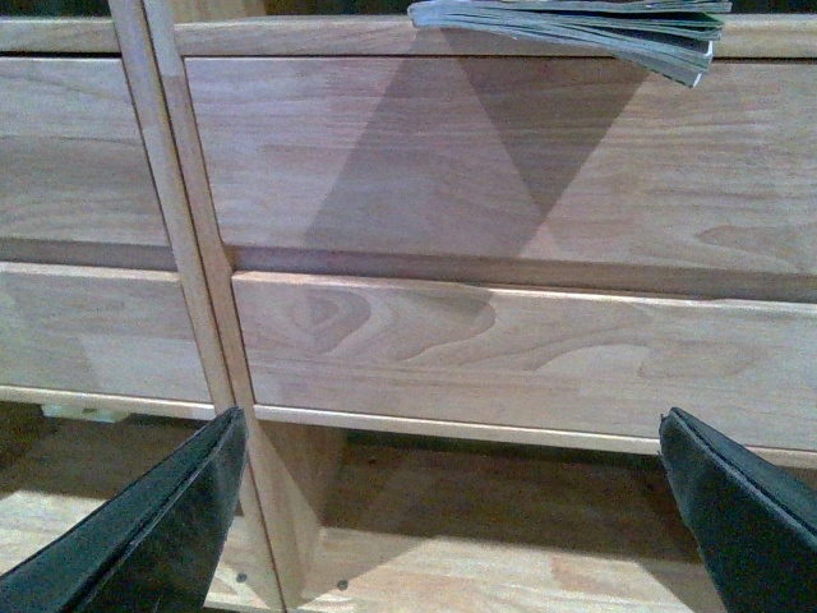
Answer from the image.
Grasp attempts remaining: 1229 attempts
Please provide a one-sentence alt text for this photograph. A robot gripper's two dark fingers face a piece of light wooden furniture with flat horizontal panels and a vertical upright on the left.
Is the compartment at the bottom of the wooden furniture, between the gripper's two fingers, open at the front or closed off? Open at the front
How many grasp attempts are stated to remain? 1229 attempts
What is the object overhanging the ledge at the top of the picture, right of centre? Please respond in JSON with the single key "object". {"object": "stack of papers or thin booklets"}
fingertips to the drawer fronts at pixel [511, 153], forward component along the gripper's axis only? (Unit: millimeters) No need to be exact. Approx. 253 mm.
